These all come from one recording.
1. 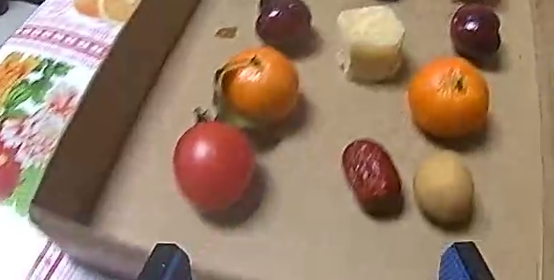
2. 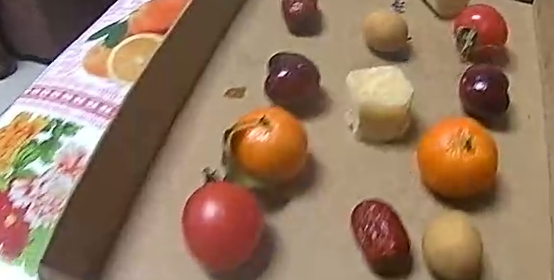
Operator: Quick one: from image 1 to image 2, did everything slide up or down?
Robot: down
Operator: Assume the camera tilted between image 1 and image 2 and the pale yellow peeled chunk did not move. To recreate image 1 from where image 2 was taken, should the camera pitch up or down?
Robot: down
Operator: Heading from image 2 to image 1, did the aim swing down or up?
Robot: down
